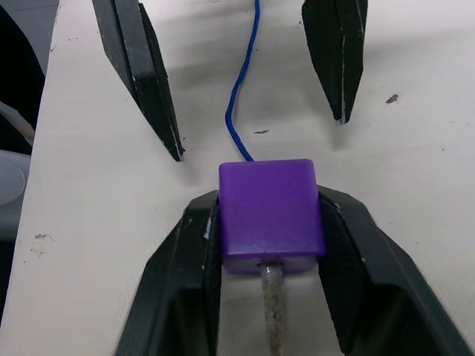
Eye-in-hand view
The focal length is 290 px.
What width must the gripper clear to close on the purple block?
=> 0.028 m
Let me know the depth of the purple block.
=> 0.081 m
